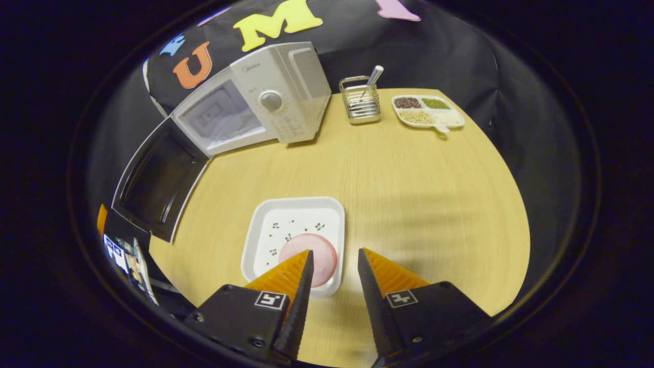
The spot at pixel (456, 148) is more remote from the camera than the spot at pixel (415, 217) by four centimetres.
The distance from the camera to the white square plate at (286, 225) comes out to twenty-three centimetres.
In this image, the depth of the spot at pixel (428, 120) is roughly twenty-seven centimetres.
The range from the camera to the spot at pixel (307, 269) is eleven centimetres.
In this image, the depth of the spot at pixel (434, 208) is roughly nineteen centimetres.
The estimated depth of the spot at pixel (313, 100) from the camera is thirty-one centimetres.
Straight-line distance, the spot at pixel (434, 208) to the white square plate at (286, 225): twenty-one centimetres.
